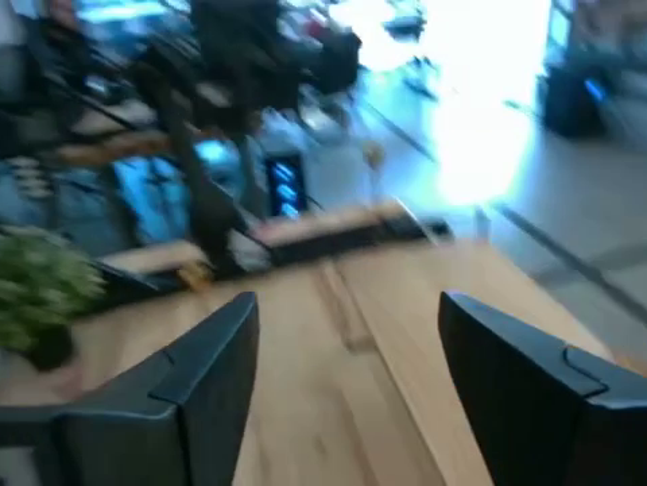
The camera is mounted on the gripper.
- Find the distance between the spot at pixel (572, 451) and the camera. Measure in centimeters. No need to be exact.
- Around 6cm.
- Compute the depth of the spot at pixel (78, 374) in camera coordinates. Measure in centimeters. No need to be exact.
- Estimated at 65cm.
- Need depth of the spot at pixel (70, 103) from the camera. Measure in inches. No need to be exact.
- Its depth is about 68in.
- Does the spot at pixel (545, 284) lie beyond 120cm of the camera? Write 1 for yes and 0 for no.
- 1
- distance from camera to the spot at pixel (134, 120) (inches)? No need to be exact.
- Looks like 69in.
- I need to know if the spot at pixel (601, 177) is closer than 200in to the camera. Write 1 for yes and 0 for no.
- 1
